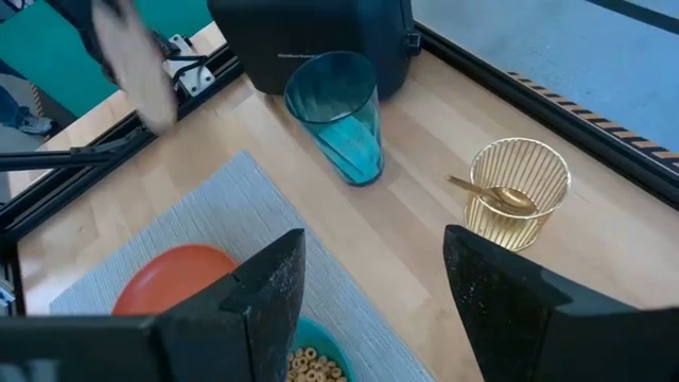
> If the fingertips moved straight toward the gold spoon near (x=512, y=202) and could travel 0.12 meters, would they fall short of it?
Yep.
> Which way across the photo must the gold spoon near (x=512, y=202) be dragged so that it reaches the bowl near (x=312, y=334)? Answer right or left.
Left.
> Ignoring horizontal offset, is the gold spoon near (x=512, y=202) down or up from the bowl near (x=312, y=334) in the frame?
Up.
